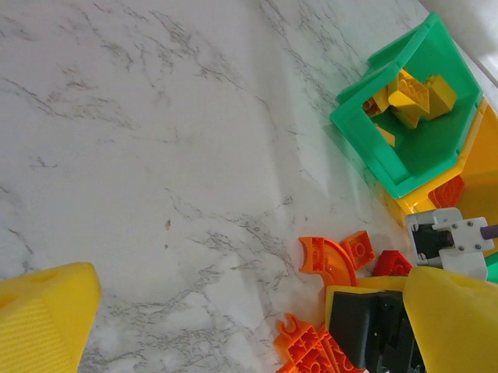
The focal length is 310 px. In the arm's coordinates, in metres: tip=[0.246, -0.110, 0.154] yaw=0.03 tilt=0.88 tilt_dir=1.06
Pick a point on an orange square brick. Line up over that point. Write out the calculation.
Orange square brick: pixel (356, 245)
Going straight down, the gripper lands at: (143, 262)
Error right in the picture ≈ 0.206 m
Error up in the picture ≈ 0.014 m
Picture right, in the arm's axes = (cos(yaw), sin(yaw)) = (cos(0.03), sin(0.03)) = (1.000, 0.030)
Picture up, in the arm's axes = (-sin(yaw), cos(yaw)) = (-0.030, 1.000)
Move = error right * picture right + error up * picture up = 0.206 * (1.000, 0.030) + 0.014 * (-0.030, 1.000) = (0.206, 0.020) m
New position = tip + move = (0.246, -0.110) + (0.206, 0.020) = (0.452, -0.090) m
Distance to move = sqrt(0.206^2 + 0.020^2) = 0.207 m
Lined up already (within 0.02 m)? 0.207 >= 0.02, so no
